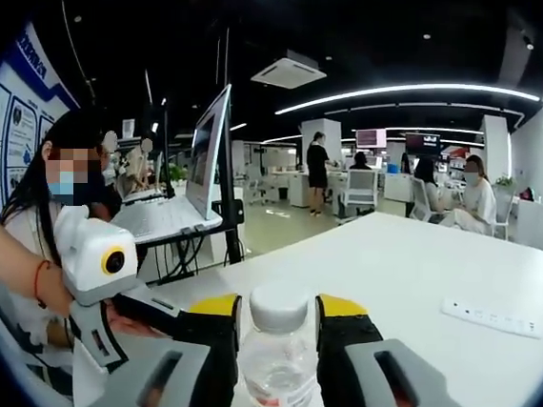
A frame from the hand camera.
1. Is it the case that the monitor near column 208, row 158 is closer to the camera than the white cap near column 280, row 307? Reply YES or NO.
NO
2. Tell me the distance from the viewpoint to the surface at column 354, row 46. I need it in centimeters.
The surface at column 354, row 46 sits about 202.0 cm away.
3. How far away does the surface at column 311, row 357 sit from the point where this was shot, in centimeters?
It's about 9.9 cm away.
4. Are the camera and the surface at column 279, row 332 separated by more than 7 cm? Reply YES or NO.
YES
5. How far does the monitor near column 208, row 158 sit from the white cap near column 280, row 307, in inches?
Straight line: 12.5 in.
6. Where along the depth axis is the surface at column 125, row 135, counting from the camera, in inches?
Looks like 127.9 in.
